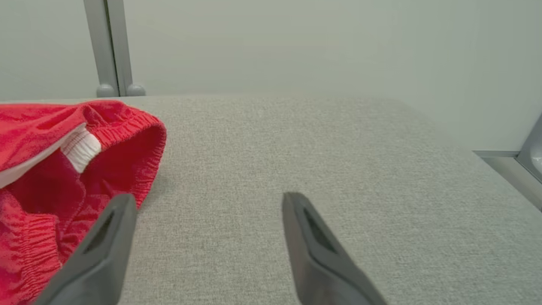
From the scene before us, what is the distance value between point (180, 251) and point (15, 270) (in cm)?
10.5

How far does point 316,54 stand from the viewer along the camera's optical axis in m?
0.817

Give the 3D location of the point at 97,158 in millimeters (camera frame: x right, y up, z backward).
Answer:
(-125, -4, -253)

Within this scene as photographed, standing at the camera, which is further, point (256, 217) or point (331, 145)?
point (331, 145)

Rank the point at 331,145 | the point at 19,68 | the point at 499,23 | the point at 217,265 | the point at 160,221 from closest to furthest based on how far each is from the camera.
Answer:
1. the point at 217,265
2. the point at 160,221
3. the point at 331,145
4. the point at 19,68
5. the point at 499,23

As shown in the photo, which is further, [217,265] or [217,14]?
[217,14]

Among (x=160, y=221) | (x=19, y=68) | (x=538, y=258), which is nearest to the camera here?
(x=160, y=221)

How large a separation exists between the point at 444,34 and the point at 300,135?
58.6cm

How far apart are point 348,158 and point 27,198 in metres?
0.279

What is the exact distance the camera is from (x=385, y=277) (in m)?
0.258

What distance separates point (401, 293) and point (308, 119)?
0.229 meters

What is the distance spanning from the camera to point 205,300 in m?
0.221

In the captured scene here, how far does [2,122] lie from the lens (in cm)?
20.8

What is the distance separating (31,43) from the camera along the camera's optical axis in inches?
26.85

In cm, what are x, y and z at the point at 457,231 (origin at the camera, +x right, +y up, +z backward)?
(13.9, -6.0, -30.8)

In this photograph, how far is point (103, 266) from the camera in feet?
0.248

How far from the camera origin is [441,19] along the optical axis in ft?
2.697

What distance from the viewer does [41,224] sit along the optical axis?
0.189m

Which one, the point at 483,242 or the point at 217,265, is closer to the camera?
the point at 217,265

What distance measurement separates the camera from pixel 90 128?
8.86 inches

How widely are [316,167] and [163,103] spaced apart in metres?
0.203

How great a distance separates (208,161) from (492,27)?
2.486ft

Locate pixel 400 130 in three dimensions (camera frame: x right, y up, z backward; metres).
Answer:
(0.140, 0.023, -0.446)
